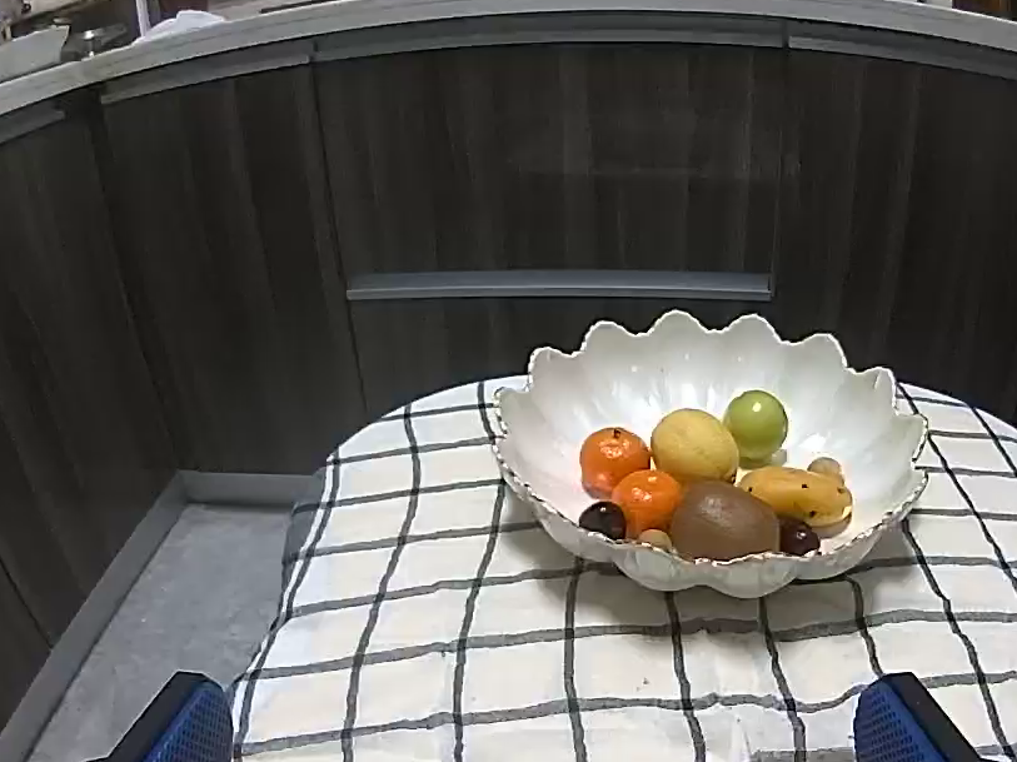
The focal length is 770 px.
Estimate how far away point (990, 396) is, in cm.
104.5
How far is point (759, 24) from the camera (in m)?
0.802
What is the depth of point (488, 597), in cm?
46.0
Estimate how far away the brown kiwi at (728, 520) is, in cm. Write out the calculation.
True size ~ 6.1 cm
Endpoints: (672, 520), (777, 520)
Size in pixels = 777 - 672 = 105 px
Depth = focal length * true size / size in pixels = 770 * 6.1 / 105 = 44.7 cm
